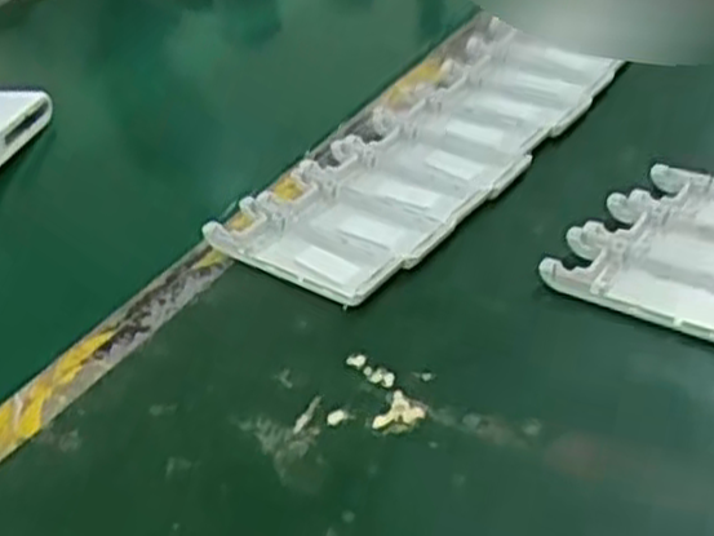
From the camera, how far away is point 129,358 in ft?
1.496

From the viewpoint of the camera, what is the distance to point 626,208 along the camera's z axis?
0.515 m

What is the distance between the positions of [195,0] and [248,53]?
3.14 inches

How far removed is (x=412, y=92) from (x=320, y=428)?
306 mm

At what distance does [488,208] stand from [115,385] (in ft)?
0.722

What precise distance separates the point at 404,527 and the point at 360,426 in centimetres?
5.8

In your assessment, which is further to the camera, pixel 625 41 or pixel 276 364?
pixel 625 41

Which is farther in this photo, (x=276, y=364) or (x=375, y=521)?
(x=276, y=364)

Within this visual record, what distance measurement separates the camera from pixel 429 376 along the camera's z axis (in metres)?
0.437

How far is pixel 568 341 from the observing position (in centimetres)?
45.3

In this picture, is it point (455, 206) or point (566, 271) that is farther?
point (455, 206)

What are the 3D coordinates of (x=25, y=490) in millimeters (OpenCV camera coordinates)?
(-134, 90, 388)

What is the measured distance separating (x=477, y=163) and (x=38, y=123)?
314 millimetres

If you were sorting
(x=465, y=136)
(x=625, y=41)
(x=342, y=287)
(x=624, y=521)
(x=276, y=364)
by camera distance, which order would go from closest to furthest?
(x=624, y=521) < (x=276, y=364) < (x=342, y=287) < (x=465, y=136) < (x=625, y=41)

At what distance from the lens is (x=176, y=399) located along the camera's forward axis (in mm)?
433

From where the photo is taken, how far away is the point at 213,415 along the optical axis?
423 millimetres

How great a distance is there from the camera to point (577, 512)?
1.237 feet

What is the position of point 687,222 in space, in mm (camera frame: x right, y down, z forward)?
(166, -23, 505)

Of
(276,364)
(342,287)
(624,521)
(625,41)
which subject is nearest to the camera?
(624,521)

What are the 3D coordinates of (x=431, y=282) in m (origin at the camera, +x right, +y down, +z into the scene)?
(0.036, 0.007, 0.478)

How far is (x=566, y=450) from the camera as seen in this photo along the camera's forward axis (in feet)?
1.293

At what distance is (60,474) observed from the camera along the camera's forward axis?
1.298ft

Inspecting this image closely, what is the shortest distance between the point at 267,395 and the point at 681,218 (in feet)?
0.759
